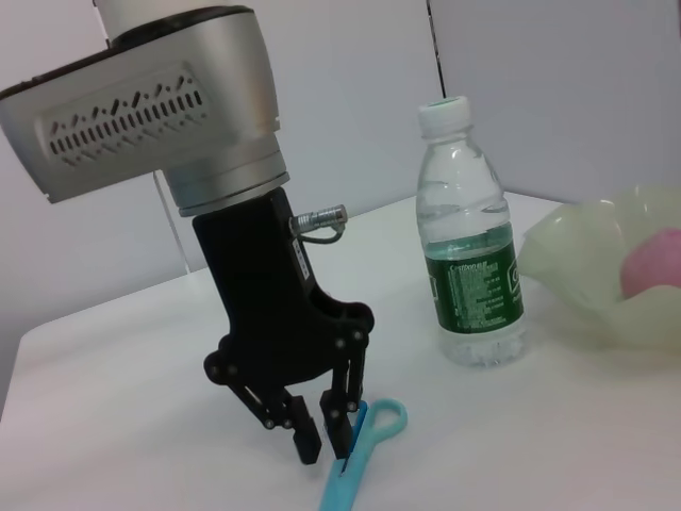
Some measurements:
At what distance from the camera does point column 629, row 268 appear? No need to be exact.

454 millimetres

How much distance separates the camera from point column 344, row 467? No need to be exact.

366 millimetres

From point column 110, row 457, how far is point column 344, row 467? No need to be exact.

183 millimetres

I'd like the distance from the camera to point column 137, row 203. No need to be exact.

791 millimetres

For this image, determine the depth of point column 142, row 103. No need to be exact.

262 millimetres

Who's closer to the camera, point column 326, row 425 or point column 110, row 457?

point column 326, row 425

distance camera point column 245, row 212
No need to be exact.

295 millimetres

